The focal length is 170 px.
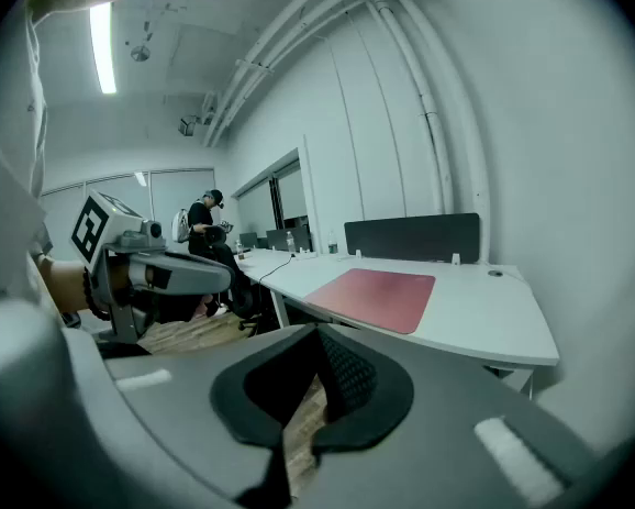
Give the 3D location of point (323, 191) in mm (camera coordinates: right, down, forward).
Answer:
(50, -522, 1325)

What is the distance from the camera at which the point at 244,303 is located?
1301 mm

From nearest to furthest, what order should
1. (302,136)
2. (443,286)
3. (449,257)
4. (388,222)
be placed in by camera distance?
1. (443,286)
2. (449,257)
3. (388,222)
4. (302,136)

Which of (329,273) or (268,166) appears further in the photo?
(268,166)

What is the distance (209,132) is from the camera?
77.39 inches

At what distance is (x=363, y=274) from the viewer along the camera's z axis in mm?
840

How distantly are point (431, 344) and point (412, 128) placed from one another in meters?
1.070

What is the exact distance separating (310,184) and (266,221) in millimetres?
1179

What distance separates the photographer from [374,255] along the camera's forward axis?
104.4 cm

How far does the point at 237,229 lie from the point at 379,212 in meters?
2.724

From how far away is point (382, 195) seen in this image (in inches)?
39.46

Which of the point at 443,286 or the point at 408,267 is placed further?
the point at 408,267

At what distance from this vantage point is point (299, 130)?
1.313 meters

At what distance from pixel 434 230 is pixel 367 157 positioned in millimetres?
643

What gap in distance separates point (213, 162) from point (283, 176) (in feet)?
5.842

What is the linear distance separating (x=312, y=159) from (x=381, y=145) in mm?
630

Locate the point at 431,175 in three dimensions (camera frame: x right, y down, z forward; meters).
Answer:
(0.584, -0.399, 0.698)

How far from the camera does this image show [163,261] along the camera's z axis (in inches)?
4.91

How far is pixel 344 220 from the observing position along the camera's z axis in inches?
49.72

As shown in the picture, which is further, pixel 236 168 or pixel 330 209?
pixel 236 168

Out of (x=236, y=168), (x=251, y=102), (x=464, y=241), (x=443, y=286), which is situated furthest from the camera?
(x=236, y=168)

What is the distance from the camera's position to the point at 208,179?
2.505 m

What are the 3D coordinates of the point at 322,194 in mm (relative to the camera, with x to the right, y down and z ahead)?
(41, -509, 1341)
